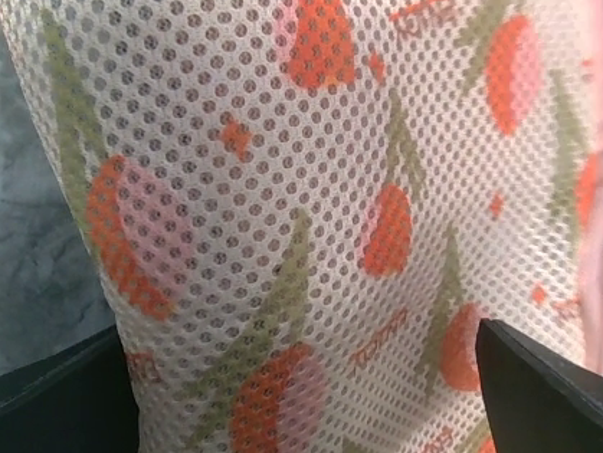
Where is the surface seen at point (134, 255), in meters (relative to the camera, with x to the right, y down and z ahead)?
(-0.029, 0.005, 0.102)

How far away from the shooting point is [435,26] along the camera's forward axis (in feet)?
0.421

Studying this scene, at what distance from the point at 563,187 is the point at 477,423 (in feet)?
0.236

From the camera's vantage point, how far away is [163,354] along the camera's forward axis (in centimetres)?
10.9

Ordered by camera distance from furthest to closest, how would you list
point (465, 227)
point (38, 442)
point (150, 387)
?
point (465, 227)
point (150, 387)
point (38, 442)

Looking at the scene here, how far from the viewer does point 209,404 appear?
113 millimetres

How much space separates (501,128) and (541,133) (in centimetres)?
1.5

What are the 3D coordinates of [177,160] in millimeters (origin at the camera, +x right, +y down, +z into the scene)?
(-21, -11, 100)

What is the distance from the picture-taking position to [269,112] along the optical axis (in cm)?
10.4

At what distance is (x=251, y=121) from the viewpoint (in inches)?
4.05

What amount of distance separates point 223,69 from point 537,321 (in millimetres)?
115

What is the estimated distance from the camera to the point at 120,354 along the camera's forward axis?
122 mm

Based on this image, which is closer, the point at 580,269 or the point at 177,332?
the point at 177,332

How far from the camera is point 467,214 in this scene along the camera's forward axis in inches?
5.54

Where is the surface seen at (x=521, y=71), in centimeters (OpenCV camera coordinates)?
(5.7, -4.0, 14.4)

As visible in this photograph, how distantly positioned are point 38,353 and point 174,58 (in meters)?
0.089

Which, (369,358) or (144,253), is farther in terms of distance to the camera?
(369,358)

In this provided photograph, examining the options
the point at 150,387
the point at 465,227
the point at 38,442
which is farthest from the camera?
the point at 465,227

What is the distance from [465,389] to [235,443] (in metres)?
0.070

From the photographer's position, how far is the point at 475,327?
14.9 centimetres

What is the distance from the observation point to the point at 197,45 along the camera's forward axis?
0.323ft

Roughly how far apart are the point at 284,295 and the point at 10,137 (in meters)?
0.076
